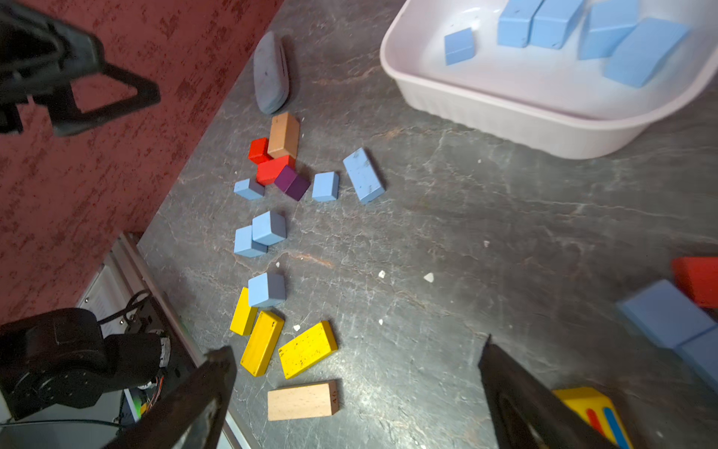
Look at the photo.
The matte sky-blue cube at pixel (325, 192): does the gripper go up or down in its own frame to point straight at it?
In the gripper's own frame, pointing straight at the matte sky-blue cube at pixel (325, 192) requires the gripper to move down.
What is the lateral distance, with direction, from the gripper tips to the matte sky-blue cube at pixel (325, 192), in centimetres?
Roughly 3.8 centimetres to the left for the matte sky-blue cube at pixel (325, 192).
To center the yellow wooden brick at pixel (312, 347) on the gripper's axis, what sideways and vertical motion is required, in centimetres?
To line the gripper up with the yellow wooden brick at pixel (312, 347) in its own frame, it should move 4.4 centimetres to the left and 13.5 centimetres down.
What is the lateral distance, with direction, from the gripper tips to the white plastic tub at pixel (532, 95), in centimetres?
Roughly 17.5 centimetres to the right for the white plastic tub at pixel (532, 95).
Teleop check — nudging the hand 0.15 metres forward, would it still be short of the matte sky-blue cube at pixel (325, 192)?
Yes.
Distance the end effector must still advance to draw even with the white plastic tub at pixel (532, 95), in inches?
Around 8.4 inches forward.
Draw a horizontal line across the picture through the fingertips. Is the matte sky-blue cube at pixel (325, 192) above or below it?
In the picture, the matte sky-blue cube at pixel (325, 192) is above the fingertips.
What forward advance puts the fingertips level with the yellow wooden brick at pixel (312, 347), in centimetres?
About 11.3 centimetres along the axis.
